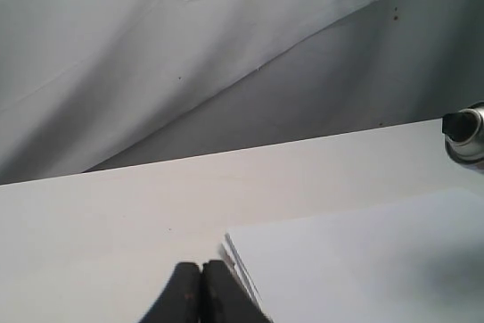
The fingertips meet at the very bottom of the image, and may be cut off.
Relative to where the hand is now, is the paper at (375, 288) left or right?
right
Let me know the depth of the paper. A rough figure will do.
41 cm
